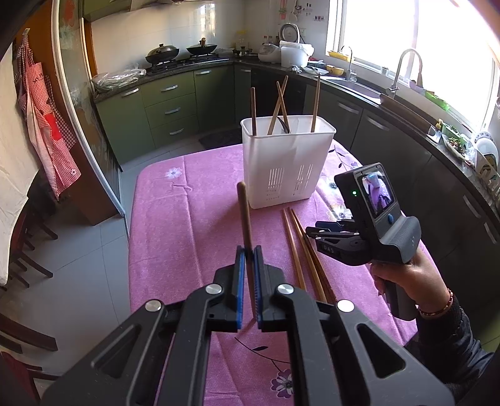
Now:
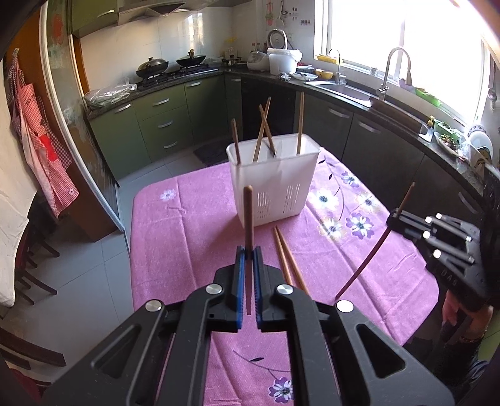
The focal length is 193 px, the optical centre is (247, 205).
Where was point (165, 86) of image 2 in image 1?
[174, 73]
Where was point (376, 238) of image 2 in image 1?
hidden
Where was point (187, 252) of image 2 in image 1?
[190, 230]
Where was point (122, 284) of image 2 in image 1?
[119, 269]
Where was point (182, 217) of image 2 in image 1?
[187, 195]
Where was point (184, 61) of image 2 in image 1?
[195, 49]
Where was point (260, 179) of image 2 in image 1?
[274, 154]
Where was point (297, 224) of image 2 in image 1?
[307, 208]
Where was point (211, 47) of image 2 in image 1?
[221, 38]
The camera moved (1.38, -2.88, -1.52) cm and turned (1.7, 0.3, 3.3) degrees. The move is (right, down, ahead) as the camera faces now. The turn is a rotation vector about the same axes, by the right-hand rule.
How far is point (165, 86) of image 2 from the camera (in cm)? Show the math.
In image 1: (174, 73)
Lens distortion: too large to triangulate
Depth by eye ≈ 129.5 cm
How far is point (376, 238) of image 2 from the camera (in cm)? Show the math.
In image 1: hidden, so can't triangulate
Depth by eye ≈ 35.2 cm
